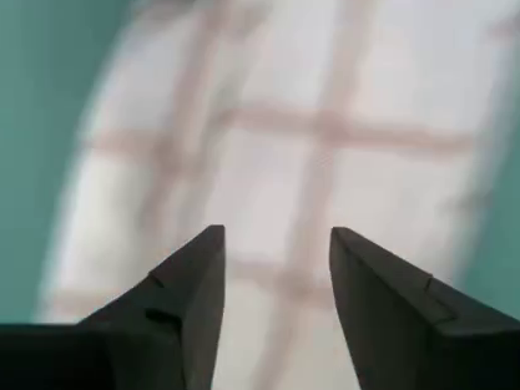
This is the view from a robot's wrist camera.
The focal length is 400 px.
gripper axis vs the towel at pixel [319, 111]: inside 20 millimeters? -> no
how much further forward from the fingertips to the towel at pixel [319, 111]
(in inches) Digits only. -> 3.2
